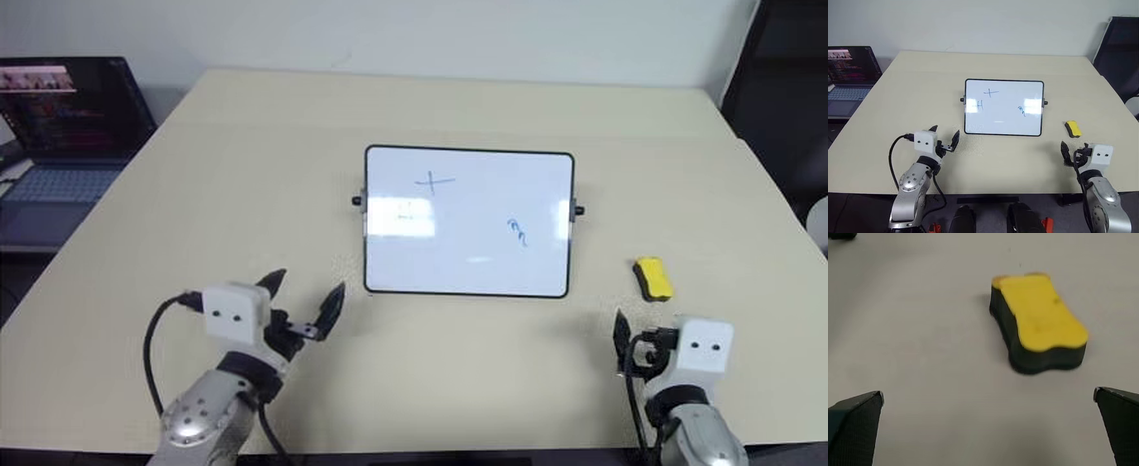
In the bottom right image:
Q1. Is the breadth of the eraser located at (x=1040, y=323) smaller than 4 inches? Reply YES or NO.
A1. YES

